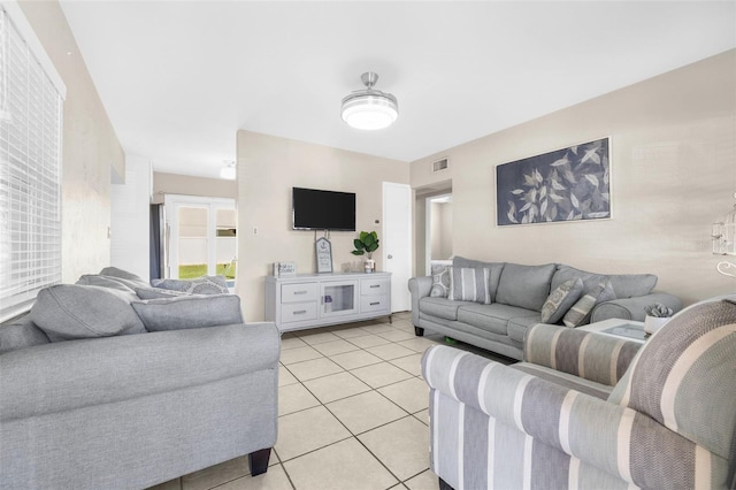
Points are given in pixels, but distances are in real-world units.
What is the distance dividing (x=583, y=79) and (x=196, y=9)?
2.98 metres

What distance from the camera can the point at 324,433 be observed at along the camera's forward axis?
1.87m

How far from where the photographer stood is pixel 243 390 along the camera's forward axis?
140 cm

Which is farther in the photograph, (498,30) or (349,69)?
(349,69)

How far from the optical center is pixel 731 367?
69cm

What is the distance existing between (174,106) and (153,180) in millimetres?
3350

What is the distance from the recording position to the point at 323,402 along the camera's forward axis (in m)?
2.24

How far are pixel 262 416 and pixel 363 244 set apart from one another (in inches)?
129

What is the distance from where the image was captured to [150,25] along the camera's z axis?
83.3 inches

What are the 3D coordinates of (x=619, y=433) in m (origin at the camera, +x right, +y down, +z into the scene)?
(0.62, 0.46, 0.80)

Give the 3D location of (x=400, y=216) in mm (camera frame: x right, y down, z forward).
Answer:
(535, -460, 5312)

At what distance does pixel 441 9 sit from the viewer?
1.94 metres

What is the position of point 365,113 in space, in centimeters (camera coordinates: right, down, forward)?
(-2, -111, 273)

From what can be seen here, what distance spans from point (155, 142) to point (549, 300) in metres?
5.04

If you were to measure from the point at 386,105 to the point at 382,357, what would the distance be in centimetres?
229

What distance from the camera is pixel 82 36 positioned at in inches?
86.9

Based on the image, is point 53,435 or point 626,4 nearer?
point 53,435

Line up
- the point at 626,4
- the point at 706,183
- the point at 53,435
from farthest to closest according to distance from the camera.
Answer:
the point at 706,183, the point at 626,4, the point at 53,435

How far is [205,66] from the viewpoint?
101 inches

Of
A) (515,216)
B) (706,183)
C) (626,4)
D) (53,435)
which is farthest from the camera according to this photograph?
(515,216)

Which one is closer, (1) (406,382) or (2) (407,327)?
(1) (406,382)

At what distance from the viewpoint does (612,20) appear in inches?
80.6

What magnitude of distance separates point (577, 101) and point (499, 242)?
164cm
